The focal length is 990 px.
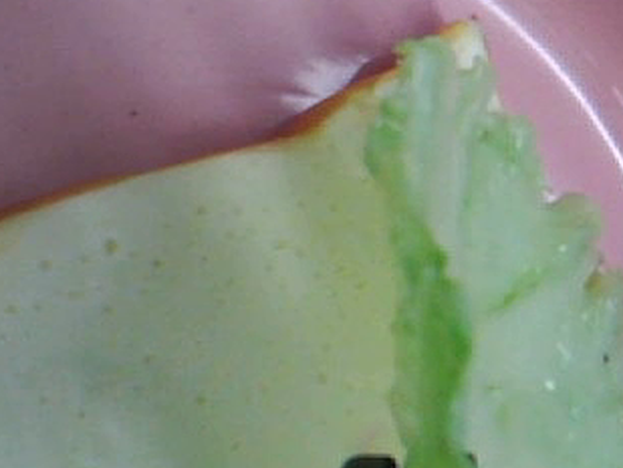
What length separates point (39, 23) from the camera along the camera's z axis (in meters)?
0.163

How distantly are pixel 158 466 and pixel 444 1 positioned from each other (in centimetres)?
9.7

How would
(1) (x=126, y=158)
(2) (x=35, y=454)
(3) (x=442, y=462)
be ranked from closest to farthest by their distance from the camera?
(3) (x=442, y=462), (2) (x=35, y=454), (1) (x=126, y=158)

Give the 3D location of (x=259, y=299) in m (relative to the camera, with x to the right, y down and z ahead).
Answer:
(-0.008, 0.010, 0.150)

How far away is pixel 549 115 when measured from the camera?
0.188m

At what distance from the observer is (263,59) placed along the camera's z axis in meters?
0.175

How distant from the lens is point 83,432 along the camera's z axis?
142 millimetres

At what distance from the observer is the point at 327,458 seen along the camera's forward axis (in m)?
0.152

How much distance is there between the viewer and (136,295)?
0.145 m

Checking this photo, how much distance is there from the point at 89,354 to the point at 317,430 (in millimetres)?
36

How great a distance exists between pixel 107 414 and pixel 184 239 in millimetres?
27

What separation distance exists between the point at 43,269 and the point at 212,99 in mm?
46

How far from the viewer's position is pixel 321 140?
155 millimetres

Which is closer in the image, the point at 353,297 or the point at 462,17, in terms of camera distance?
the point at 353,297

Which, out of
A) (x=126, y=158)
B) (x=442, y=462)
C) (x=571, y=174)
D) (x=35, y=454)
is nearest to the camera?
(x=442, y=462)

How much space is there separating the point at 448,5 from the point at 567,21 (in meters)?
0.023

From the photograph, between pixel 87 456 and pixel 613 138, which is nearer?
pixel 87 456

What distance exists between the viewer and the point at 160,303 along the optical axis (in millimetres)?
146

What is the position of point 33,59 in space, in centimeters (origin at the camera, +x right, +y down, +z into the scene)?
(-4.3, -2.7, 16.3)

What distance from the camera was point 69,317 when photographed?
0.468 feet

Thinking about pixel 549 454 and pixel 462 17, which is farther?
pixel 462 17

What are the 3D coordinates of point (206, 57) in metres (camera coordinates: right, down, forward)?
(-0.018, -0.030, 0.172)
